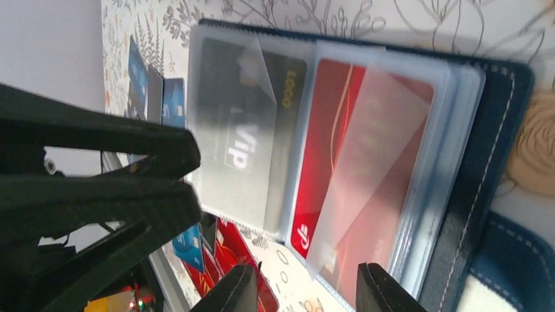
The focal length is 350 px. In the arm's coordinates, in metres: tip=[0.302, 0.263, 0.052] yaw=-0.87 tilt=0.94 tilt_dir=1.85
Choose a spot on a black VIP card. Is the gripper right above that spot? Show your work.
Black VIP card: pixel (244, 125)
Spot straight below the gripper: (386, 253)
Error right in the image ≈ -0.074 m
Error up in the image ≈ 0.043 m
Image right, in the arm's axes = (cos(yaw), sin(yaw)) = (cos(-0.87), sin(-0.87)) = (0.645, -0.764)
Image up, in the arm's axes = (-sin(yaw), cos(yaw)) = (0.764, 0.645)
Move = error right * image right + error up * image up = -0.074 * (0.645, -0.764) + 0.043 * (0.764, 0.645) = (-0.015, 0.084) m
New position = tip + move = (0.302, 0.263) + (-0.015, 0.084) = (0.287, 0.347) m
Distance to move = sqrt((-0.015)^2 + 0.084^2) = 0.085 m
Lined up (within 0.02 m)? 0.085 >= 0.02, so no
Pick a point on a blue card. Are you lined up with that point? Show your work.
Blue card: pixel (188, 241)
Spot straight below the gripper: (386, 253)
Error right in the image ≈ -0.235 m
Error up in the image ≈ -0.063 m, after correcting for the viewing angle (in raw pixels, the point is above the landing spot)
Image right, in the arm's axes = (cos(yaw), sin(yaw)) = (cos(-0.87), sin(-0.87)) = (0.645, -0.764)
Image up, in the arm's axes = (-sin(yaw), cos(yaw)) = (0.764, 0.645)
Move = error right * image right + error up * image up = -0.235 * (0.645, -0.764) + (-0.063) * (0.764, 0.645) = (-0.200, 0.139) m
New position = tip + move = (0.302, 0.263) + (-0.200, 0.139) = (0.102, 0.402) m
Distance to move = sqrt((-0.200)^2 + 0.139^2) = 0.244 m
Lined up (within 0.02 m)? 0.244 >= 0.02, so no
